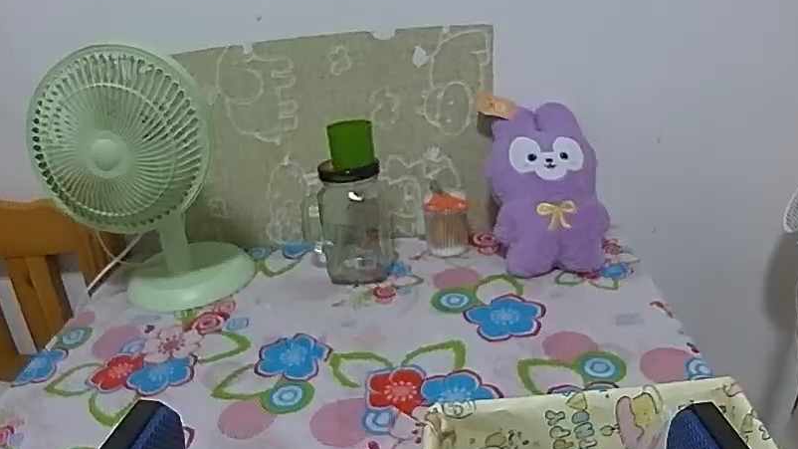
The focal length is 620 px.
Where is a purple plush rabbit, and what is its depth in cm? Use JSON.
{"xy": [553, 221], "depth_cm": 69.3}
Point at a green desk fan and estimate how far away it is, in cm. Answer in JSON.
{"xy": [116, 122], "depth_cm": 56.2}
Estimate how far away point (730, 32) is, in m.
0.739
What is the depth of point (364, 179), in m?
0.683
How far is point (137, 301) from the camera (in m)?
0.706
